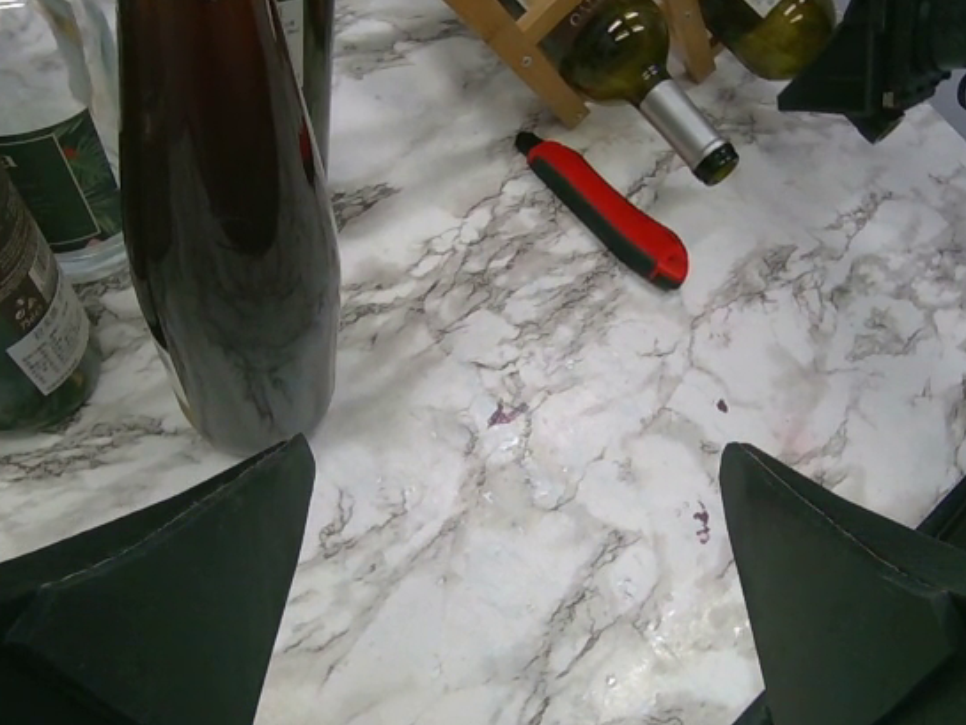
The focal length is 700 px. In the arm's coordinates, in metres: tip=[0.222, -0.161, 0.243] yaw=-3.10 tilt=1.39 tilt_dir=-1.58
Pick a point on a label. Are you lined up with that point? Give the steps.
Label: pixel (57, 165)
Spot straight below the gripper: (405, 629)
Error right in the image ≈ -0.176 m
Error up in the image ≈ 0.166 m
Image right, in the arm's axes = (cos(yaw), sin(yaw)) = (cos(-3.10), sin(-3.10)) = (-0.999, -0.042)
Image up, in the arm's axes = (-sin(yaw), cos(yaw)) = (0.042, -0.999)
Move = error right · image right + error up · image up = -0.176 · (-0.999, -0.042) + 0.166 · (0.042, -0.999) = (0.183, -0.158) m
New position = tip + move = (0.222, -0.161) + (0.183, -0.158) = (0.405, -0.319) m
Distance to move = √(0.183² + (-0.158)²) = 0.242 m
Lined up (within 0.02 m)? 0.242 ≥ 0.02, so no
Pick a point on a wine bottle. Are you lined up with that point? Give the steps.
Wine bottle: pixel (227, 211)
Spot straight below the gripper: (405, 629)
Error right in the image ≈ -0.081 m
Error up in the image ≈ 0.084 m
Image right, in the arm's axes = (cos(yaw), sin(yaw)) = (cos(-3.10), sin(-3.10)) = (-0.999, -0.042)
Image up, in the arm's axes = (-sin(yaw), cos(yaw)) = (0.042, -0.999)
Move = error right · image right + error up · image up = -0.081 · (-0.999, -0.042) + 0.084 · (0.042, -0.999) = (0.084, -0.081) m
New position = tip + move = (0.222, -0.161) + (0.084, -0.081) = (0.306, -0.242) m
Distance to move = √(0.084² + (-0.081)²) = 0.117 m
Lined up (within 0.02 m)? 0.117 ≥ 0.02, so no
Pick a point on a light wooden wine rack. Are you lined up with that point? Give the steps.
Light wooden wine rack: pixel (527, 55)
Spot straight below the gripper: (405, 629)
Error right in the image ≈ 0.030 m
Error up in the image ≈ 0.316 m
Image right, in the arm's axes = (cos(yaw), sin(yaw)) = (cos(-3.10), sin(-3.10)) = (-0.999, -0.042)
Image up, in the arm's axes = (-sin(yaw), cos(yaw)) = (0.042, -0.999)
Move = error right · image right + error up · image up = 0.030 · (-0.999, -0.042) + 0.316 · (0.042, -0.999) = (-0.017, -0.317) m
New position = tip + move = (0.222, -0.161) + (-0.017, -0.317) = (0.205, -0.478) m
Distance to move = √((-0.017)² + (-0.317)²) = 0.317 m
Lined up (within 0.02 m)? 0.317 ≥ 0.02, so no
